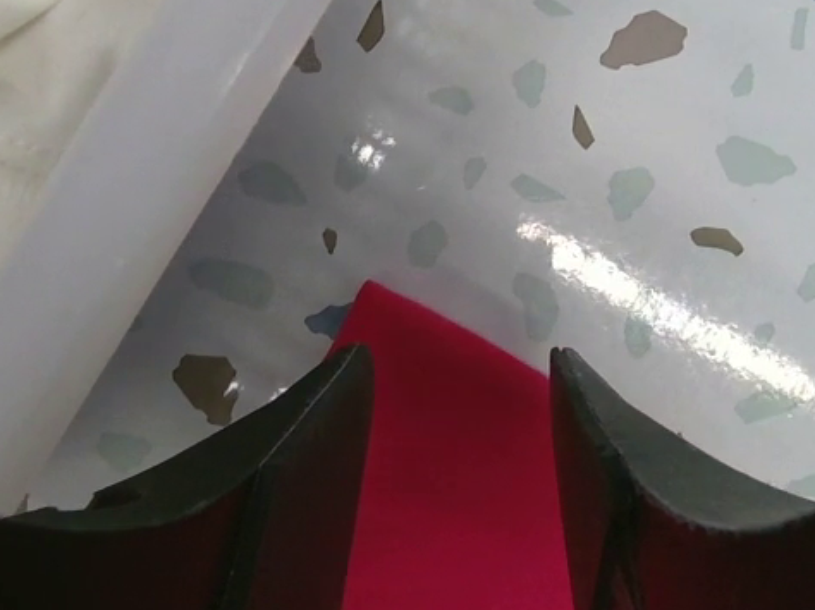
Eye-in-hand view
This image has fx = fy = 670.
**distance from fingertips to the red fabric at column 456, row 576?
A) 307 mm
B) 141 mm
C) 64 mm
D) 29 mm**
C

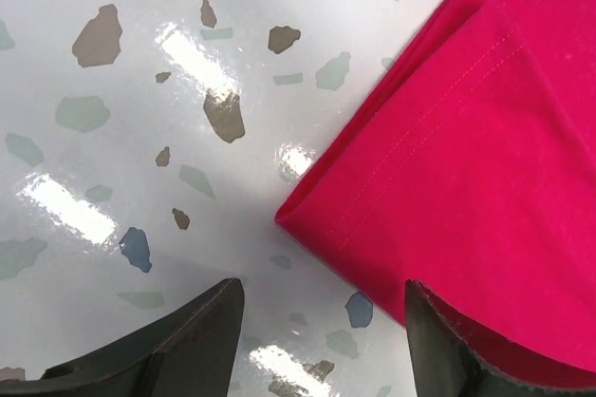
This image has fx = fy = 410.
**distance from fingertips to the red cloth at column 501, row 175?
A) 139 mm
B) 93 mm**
B

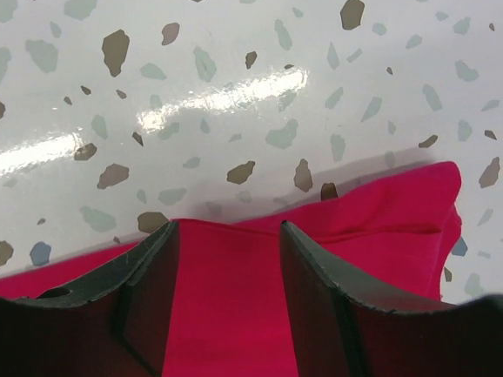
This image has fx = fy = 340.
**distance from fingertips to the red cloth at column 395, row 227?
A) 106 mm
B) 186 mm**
A

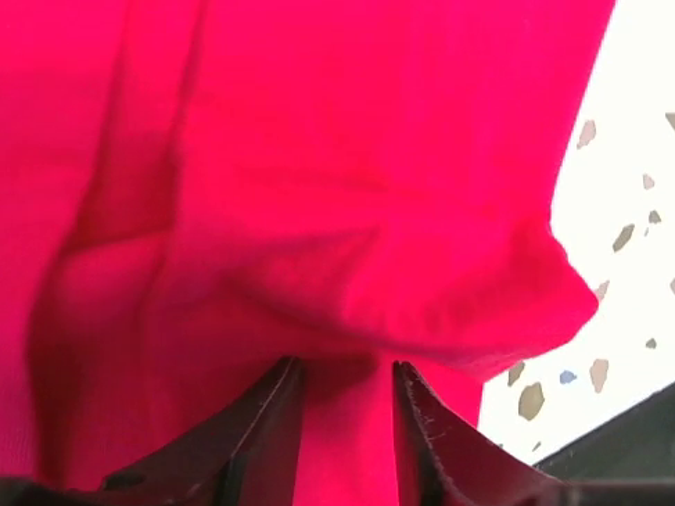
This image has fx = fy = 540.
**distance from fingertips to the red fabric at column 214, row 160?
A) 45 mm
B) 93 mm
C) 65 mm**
C

